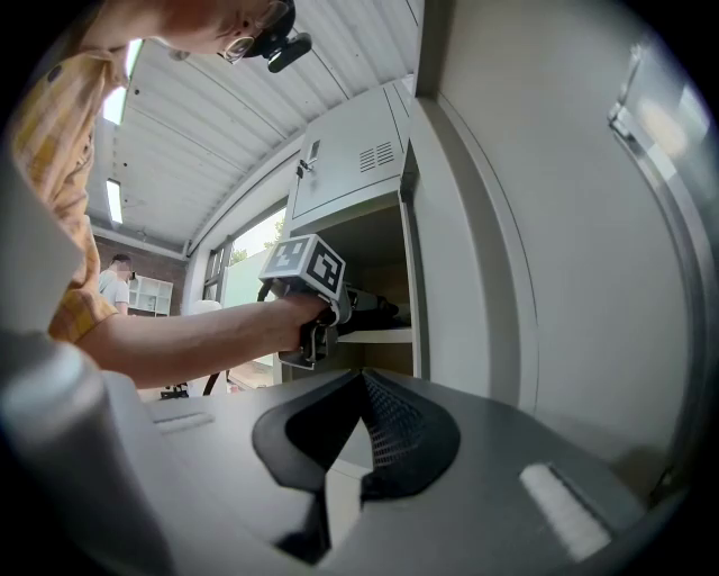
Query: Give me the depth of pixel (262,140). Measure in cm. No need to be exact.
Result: Pixel (262,140) sits about 120 cm away.
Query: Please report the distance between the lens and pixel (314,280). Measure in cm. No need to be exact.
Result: I'd say 19 cm.
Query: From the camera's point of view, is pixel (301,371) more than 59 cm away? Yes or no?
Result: no
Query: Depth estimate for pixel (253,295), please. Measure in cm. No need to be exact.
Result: Roughly 168 cm from the viewpoint.
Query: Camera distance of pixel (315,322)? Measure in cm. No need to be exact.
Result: The depth is 22 cm.
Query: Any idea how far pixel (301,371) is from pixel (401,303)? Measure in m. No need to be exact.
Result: Around 0.41 m.
